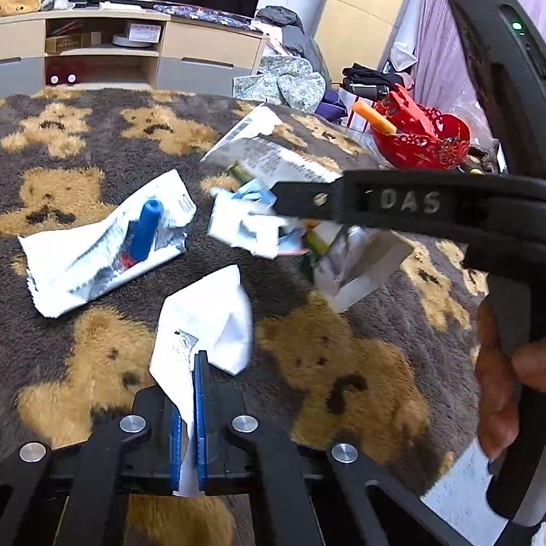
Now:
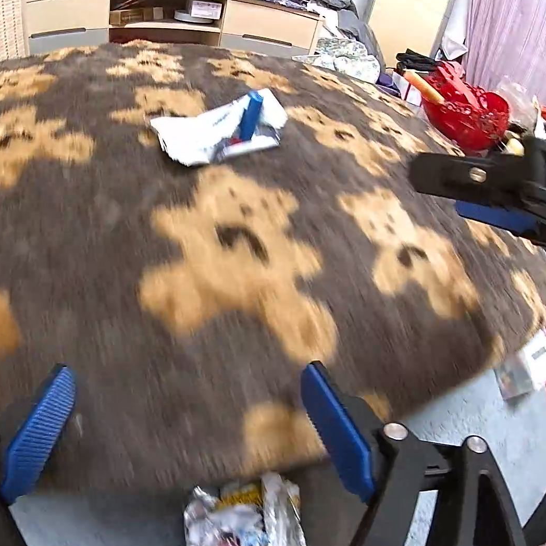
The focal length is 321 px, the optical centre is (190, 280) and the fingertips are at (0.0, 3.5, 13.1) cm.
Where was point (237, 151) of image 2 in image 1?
[125, 277]
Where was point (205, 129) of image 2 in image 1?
[80, 258]
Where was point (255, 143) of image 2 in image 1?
[150, 259]
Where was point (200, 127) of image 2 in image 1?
[76, 252]
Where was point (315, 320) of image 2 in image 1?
[208, 519]
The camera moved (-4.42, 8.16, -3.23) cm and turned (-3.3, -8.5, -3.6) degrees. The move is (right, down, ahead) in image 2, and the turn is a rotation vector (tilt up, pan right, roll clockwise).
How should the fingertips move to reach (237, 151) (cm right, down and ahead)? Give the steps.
Same point in image 1: (125, 277)
Lens distortion: too large to triangulate
Estimated depth ~ 22.1 cm
Right of the camera ~ 3.5 cm
Down from the camera ~ -9.5 cm
From the fingertips = (right, down, depth) - fingertips = (3.5, -9.5, 22.1) - (0.0, 3.5, 13.1) = (3.5, -13.0, 9.0) cm
Between the fingers? no
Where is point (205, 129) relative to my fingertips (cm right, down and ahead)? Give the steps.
Same point in image 1: (80, 258)
Lens distortion: too large to triangulate
Estimated depth ~ 20.9 cm
Right of the camera ~ 1.1 cm
Down from the camera ~ -10.6 cm
From the fingertips = (right, down, depth) - fingertips = (1.1, -10.6, 20.9) - (0.0, 3.5, 13.1) = (1.1, -14.1, 7.8) cm
Between the fingers? no
